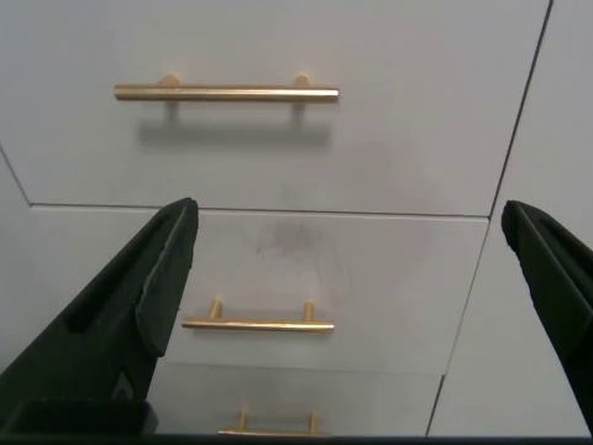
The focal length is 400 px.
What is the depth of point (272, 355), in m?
0.520
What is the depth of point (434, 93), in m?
0.310
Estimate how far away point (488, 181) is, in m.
0.360
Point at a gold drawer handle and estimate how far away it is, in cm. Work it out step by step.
Location: (164, 92)
Endpoints: (114, 87), (337, 89)
Span in the image = √((337 - 114)² + (89 - 87)²) = 223 px
True span ≈ 15.7 cm
Depth = focal length × true span / span in the image = 400 × 15.7 / 223 = 28.2 cm
